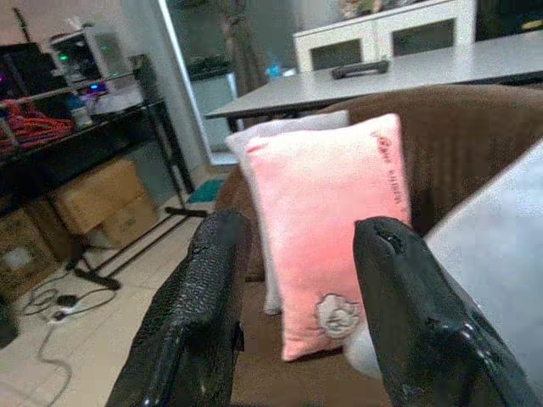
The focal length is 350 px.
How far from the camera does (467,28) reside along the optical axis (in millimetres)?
1293

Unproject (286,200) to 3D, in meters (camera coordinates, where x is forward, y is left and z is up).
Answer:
(0.584, -0.019, 0.004)

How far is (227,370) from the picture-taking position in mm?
73

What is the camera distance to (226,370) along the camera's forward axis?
0.235 feet

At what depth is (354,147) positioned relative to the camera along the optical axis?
1.944 feet

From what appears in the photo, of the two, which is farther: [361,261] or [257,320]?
[257,320]

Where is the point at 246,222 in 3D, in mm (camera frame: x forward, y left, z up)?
(92, 7, -5)

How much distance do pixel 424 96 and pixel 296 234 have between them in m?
0.471

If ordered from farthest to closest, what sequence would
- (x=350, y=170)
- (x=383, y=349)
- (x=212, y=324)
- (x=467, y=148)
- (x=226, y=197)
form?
(x=226, y=197)
(x=467, y=148)
(x=350, y=170)
(x=383, y=349)
(x=212, y=324)

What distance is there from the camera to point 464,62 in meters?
1.021

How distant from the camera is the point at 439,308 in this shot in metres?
0.062

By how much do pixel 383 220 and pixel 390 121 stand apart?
590 millimetres

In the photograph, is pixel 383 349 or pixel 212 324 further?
pixel 383 349

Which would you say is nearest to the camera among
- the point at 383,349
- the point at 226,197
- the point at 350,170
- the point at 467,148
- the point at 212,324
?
the point at 212,324

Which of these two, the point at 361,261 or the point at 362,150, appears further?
the point at 362,150

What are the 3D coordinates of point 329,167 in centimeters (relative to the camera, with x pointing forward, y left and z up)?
(57.8, -9.1, 5.9)

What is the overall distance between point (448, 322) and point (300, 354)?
0.601m

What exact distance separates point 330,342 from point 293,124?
446mm

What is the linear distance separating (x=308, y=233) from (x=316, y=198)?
0.191 feet

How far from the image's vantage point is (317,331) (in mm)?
584

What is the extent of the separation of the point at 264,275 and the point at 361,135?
41.3cm

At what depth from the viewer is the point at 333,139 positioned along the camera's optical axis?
23.56 inches

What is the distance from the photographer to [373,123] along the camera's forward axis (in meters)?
0.628
